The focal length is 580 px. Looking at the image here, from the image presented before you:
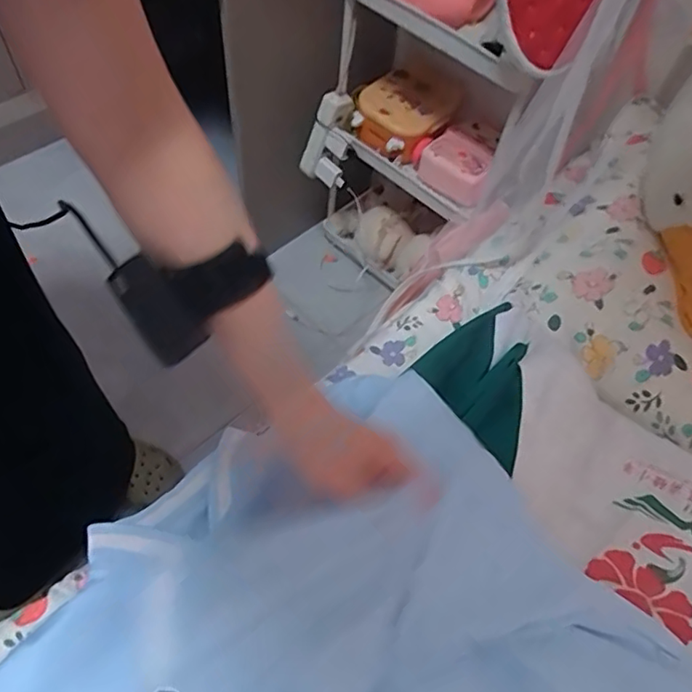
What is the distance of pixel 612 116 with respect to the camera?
80.7cm

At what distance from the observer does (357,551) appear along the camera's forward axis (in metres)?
0.451

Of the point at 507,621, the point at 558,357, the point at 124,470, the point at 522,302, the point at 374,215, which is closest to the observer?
the point at 507,621

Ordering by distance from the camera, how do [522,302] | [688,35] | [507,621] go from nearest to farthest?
[507,621]
[522,302]
[688,35]

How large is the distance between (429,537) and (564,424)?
172 millimetres

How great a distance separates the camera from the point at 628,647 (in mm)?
413

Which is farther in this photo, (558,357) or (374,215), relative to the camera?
(374,215)

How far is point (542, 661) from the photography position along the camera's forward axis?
0.411 meters

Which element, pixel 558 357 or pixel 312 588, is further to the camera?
pixel 558 357

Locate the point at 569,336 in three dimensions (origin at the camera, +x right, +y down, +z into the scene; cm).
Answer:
(22.6, -0.9, 58.7)

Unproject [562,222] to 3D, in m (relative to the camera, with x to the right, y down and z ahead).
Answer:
(0.256, -0.147, 0.687)

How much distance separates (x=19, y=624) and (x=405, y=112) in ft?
3.111

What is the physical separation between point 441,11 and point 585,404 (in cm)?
61.9

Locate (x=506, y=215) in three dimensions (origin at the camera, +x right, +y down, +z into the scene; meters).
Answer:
(0.211, -0.171, 0.763)

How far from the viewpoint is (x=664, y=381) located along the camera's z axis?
55.6cm

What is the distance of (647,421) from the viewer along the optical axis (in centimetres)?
55.7

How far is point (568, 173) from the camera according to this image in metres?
0.770

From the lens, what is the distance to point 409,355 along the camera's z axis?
2.076 feet

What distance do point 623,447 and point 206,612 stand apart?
1.251 ft

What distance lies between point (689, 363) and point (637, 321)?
6.4 cm

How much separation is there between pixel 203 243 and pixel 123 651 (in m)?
0.305

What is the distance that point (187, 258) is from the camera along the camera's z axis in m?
0.379

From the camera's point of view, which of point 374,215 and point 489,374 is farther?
point 374,215
